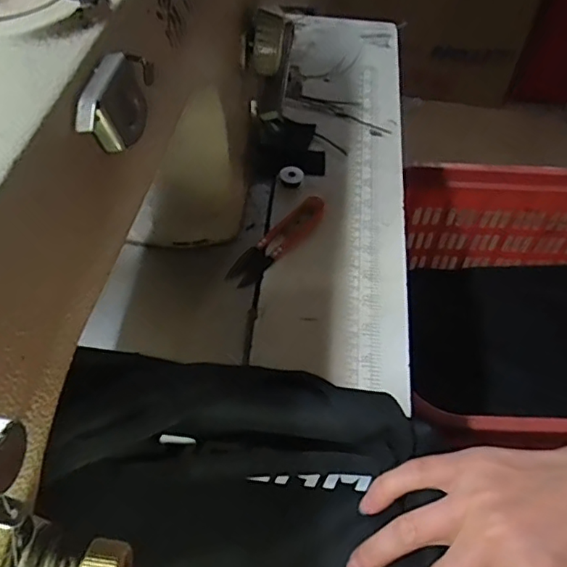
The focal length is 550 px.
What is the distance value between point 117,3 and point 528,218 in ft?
2.635

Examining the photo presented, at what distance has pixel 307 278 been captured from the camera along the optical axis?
42.1cm

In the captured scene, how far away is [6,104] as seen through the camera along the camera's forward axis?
154mm

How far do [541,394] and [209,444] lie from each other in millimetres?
677

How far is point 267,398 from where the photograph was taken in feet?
1.010

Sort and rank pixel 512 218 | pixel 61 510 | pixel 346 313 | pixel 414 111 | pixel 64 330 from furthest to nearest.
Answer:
pixel 414 111
pixel 512 218
pixel 346 313
pixel 61 510
pixel 64 330

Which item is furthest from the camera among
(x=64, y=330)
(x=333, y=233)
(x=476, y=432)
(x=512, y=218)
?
(x=512, y=218)

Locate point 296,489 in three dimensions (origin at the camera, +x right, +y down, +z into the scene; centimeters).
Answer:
(0.7, 12.0, 32.3)

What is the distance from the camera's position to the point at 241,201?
0.442 meters

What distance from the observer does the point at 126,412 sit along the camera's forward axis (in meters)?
0.285

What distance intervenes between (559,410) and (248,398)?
2.291 ft

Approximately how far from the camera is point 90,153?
7.00 inches

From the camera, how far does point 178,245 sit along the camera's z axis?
429mm

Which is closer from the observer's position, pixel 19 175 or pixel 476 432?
pixel 19 175

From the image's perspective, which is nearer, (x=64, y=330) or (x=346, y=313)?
(x=64, y=330)

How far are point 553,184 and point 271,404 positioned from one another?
67.7cm

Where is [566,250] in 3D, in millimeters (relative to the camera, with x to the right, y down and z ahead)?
(468, -55, 917)

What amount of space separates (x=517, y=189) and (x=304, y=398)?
0.649 metres

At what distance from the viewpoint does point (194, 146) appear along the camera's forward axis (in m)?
0.335

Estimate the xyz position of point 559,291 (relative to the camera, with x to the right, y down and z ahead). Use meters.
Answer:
(0.467, 0.013, 0.940)

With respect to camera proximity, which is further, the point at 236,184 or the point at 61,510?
the point at 236,184

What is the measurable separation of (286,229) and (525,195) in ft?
1.742

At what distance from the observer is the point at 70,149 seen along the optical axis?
0.168 metres
